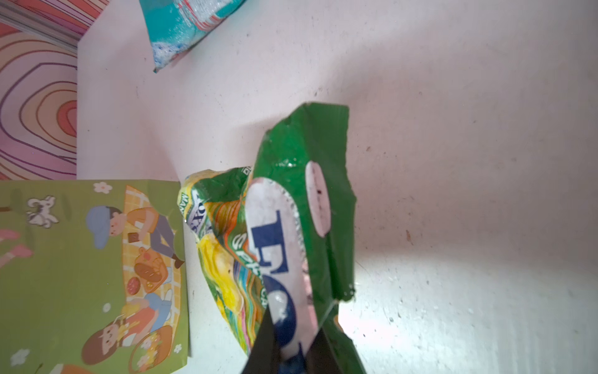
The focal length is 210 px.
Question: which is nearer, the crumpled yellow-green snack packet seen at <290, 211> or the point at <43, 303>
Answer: The crumpled yellow-green snack packet seen at <290, 211> is the nearer one.

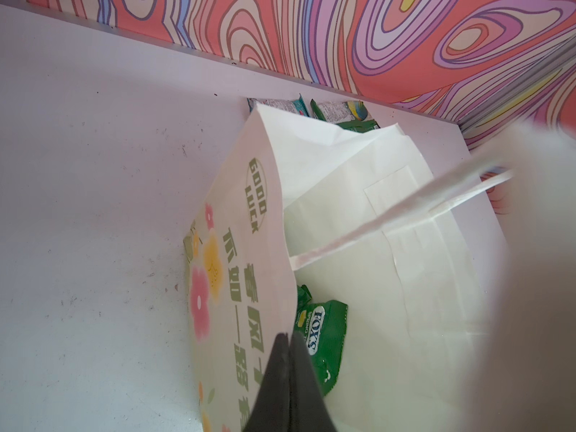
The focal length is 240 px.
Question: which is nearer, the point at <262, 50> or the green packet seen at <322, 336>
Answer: The green packet seen at <322, 336> is the nearer one.

